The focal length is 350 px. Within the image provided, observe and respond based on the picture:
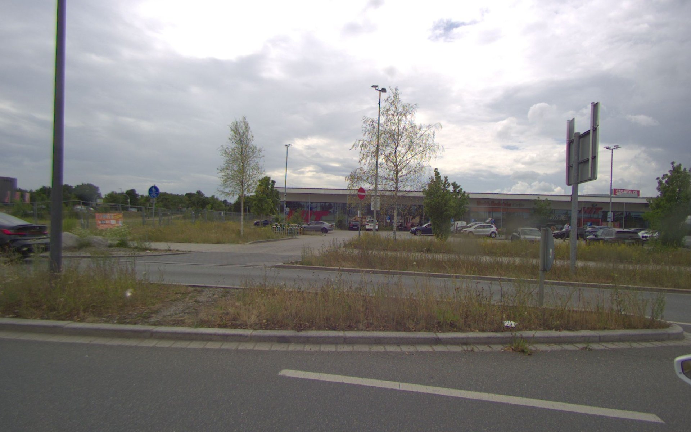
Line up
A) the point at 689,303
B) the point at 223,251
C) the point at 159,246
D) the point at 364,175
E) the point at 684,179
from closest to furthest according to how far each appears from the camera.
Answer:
the point at 689,303 < the point at 223,251 < the point at 159,246 < the point at 364,175 < the point at 684,179

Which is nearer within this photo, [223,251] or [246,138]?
[223,251]

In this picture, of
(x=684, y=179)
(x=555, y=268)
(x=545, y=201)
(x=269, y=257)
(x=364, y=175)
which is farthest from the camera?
(x=545, y=201)

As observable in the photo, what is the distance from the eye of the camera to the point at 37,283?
194 inches

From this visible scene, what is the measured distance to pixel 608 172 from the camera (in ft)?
134

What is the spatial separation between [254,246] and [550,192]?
56.8m

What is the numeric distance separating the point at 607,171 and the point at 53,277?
163 feet

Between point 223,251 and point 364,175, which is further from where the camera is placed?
point 364,175

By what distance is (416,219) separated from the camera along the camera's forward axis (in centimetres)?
6341

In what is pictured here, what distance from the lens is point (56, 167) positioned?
5.46m

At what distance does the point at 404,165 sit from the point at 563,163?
23.5 ft

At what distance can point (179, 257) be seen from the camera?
11.0 metres

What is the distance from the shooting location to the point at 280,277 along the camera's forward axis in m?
8.31

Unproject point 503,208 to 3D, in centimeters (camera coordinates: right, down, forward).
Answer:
(2737, -173, 6252)

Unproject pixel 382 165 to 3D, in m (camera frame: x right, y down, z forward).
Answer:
(1.74, -2.61, 18.25)

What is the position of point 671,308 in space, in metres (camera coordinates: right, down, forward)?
(5.83, 1.56, 6.40)

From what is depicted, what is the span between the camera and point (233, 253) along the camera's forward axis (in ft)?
41.6

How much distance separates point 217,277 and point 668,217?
24.9m

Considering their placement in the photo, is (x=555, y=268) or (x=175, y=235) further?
(x=175, y=235)

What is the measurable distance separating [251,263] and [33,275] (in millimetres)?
5396

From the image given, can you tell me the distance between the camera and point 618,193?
57.3m

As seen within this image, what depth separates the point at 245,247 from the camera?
48.4ft

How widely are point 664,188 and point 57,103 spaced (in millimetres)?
27753
